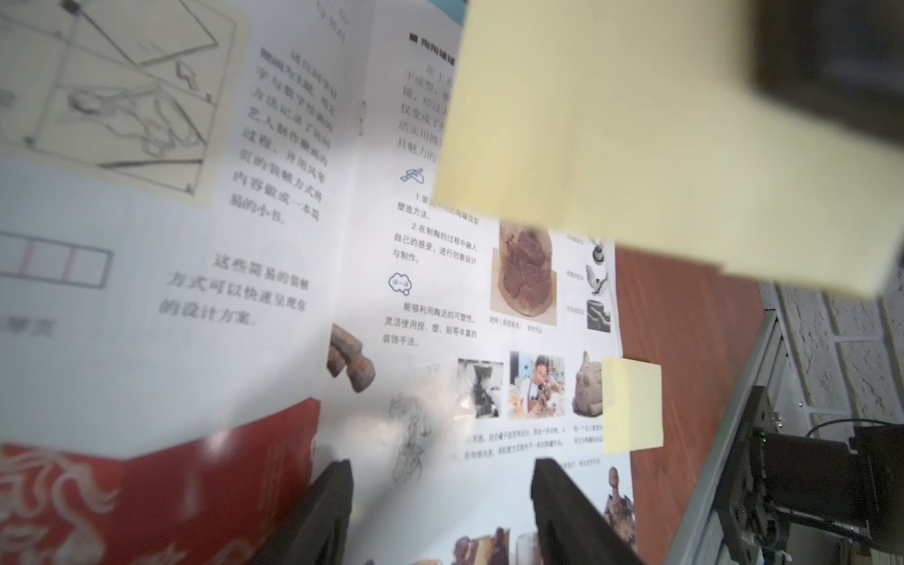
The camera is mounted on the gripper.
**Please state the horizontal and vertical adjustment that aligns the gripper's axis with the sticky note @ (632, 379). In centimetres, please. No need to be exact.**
12 right, 6 down

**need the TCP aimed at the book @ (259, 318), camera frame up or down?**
up

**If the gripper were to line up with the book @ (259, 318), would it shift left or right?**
left

